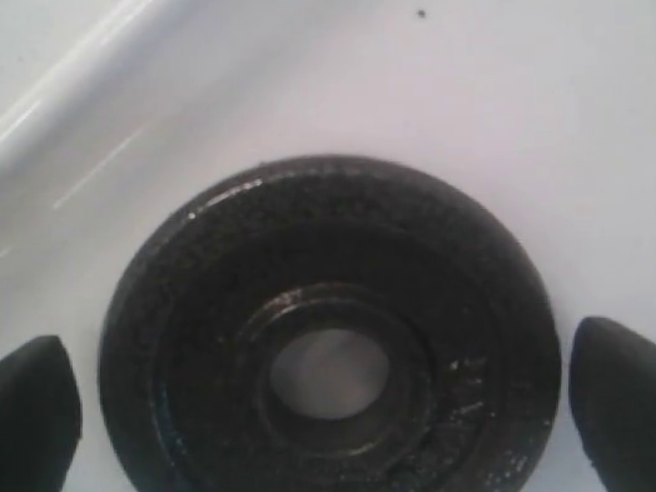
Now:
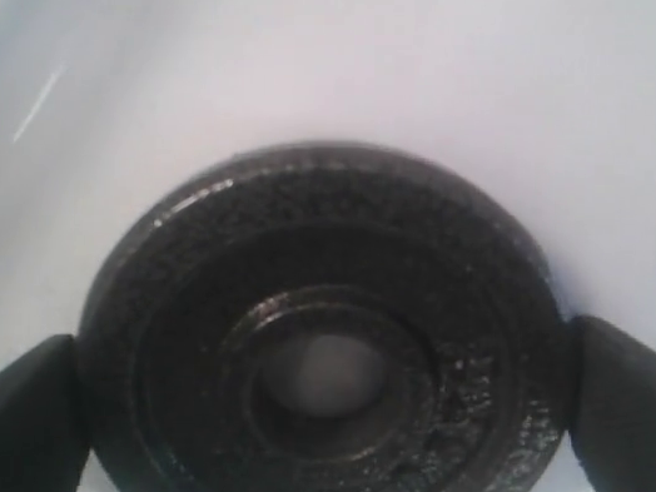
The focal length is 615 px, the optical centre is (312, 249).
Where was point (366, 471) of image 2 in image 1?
moved
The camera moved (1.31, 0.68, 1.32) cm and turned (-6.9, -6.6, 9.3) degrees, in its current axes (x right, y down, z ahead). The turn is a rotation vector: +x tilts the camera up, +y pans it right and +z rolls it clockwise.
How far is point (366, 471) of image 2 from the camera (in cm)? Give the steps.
Same point in image 1: it moved, so can't triangulate
Depth by eye ≈ 11.0 cm
